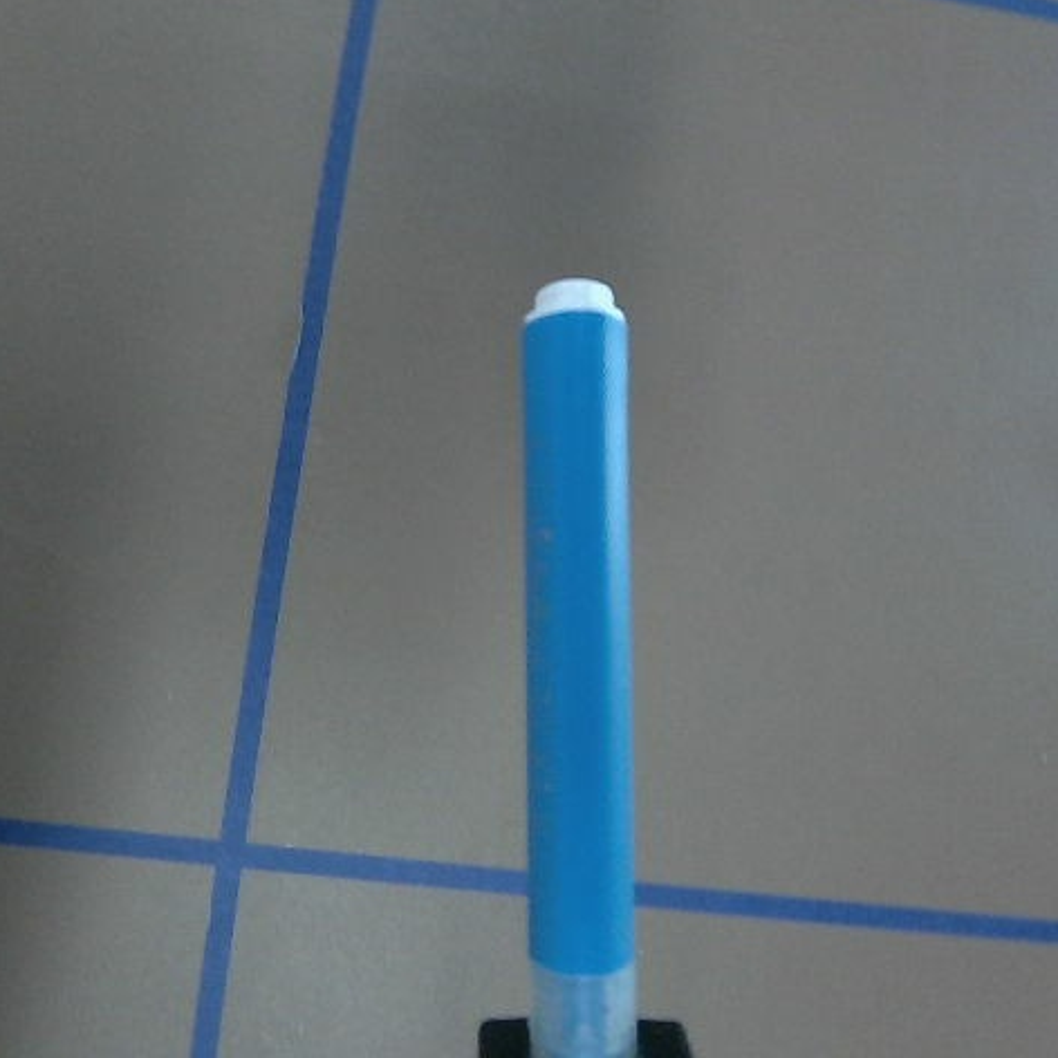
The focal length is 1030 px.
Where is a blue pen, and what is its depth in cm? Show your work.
Location: (577, 364)
Edge pixels: (528, 668), (631, 667)
Span in pixels = √((631 - 528)² + (668 - 667)²) = 103 px
Real span ≈ 1.4 cm
Distance from the camera = focal length × real span / span in pixels = 1030 × 1.4 / 103 = 14.0 cm
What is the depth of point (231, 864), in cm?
41.2
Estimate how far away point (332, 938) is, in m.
0.416
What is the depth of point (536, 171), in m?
0.424
